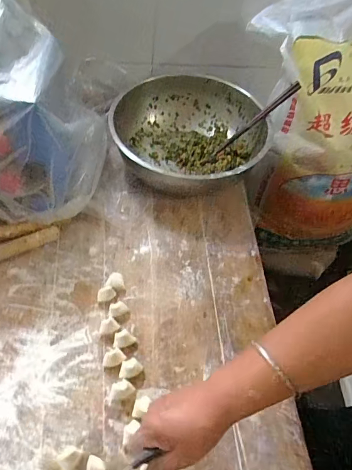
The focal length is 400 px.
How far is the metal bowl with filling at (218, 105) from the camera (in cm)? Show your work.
Edges: (108, 130), (269, 130)
Actual size ≈ 32.3 cm
Size in pixels = 269 − 108 = 161 px
Distance = focal length × actual size / size in pixels = 400 × 32.3 / 161 = 80.2 cm
